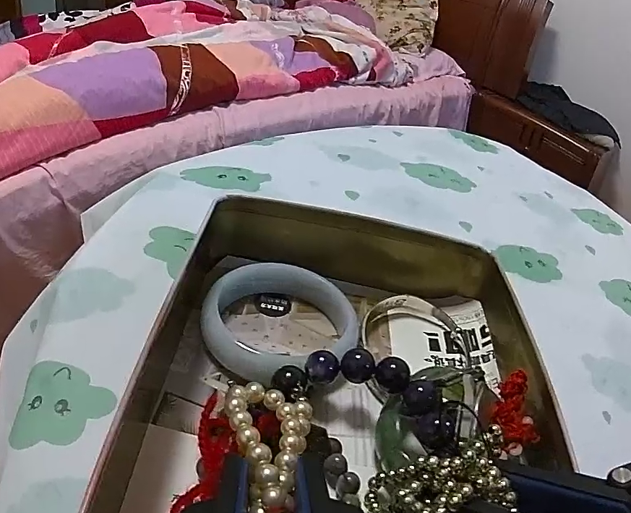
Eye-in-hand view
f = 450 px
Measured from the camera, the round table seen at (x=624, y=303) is 29.6 cm away.
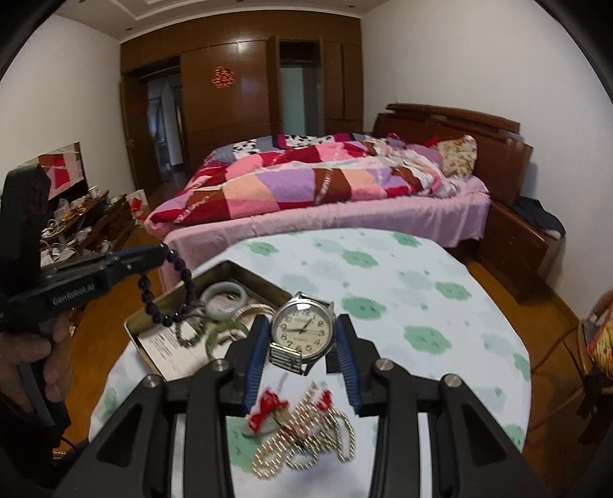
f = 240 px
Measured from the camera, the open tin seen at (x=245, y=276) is 36.1 cm away.
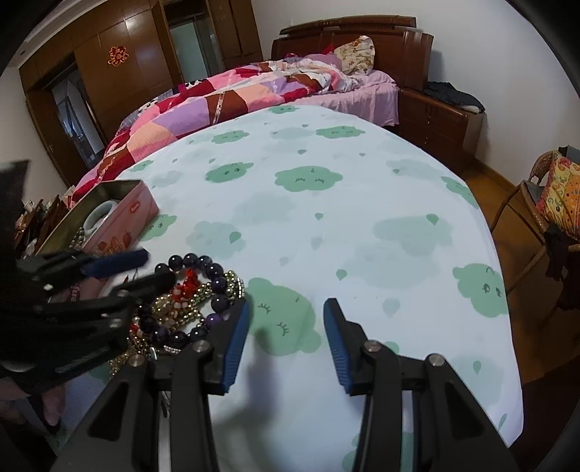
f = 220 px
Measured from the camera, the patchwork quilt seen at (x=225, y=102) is 82.6 cm away.
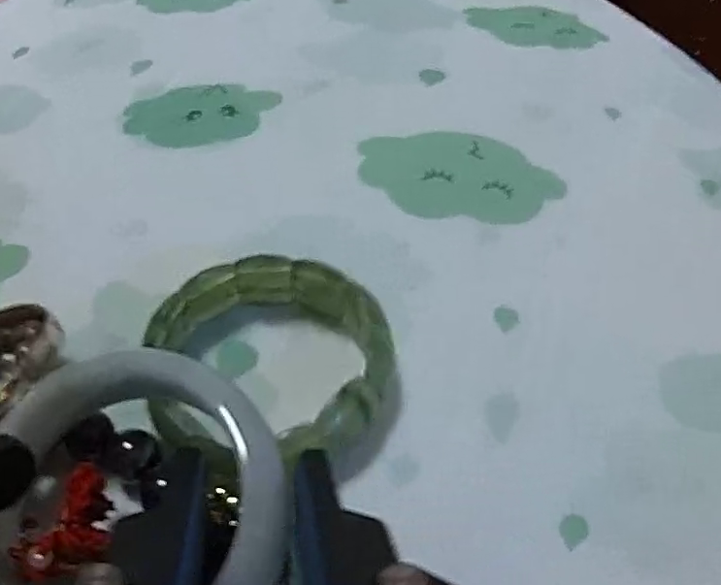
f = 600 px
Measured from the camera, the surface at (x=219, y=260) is 17.8 cm away.
